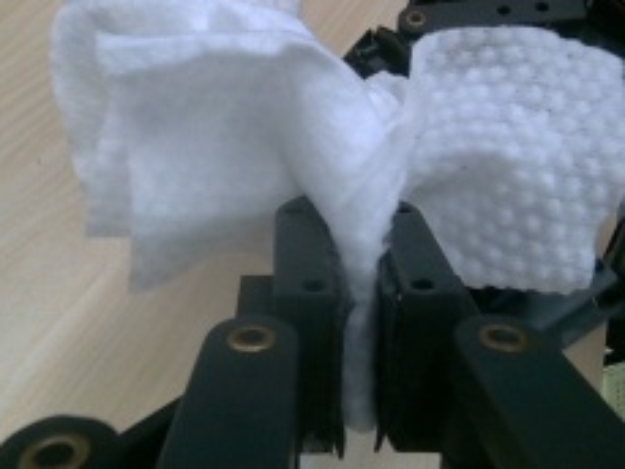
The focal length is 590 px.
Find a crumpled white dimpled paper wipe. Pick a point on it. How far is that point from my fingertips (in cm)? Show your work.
Where the fingertips would meet: at (337, 246), depth ~ 11.4 cm
Crumpled white dimpled paper wipe: at (255, 113), depth ~ 9.9 cm
Forward = object depth - fingertip depth = 9.9 - 11.4 = -1.5 cm
Right of the fingertips ~ -1.5 cm
Down from the fingertips ~ -2.3 cm
Total distance = sqrt(forward**2 + right**2 + down**2) = sqrt((-1.5)**2 + (-1.5)**2 + (-2.3)**2) = 3.1 cm
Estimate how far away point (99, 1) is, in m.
0.102
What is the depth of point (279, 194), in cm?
10.6
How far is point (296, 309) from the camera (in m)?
0.076
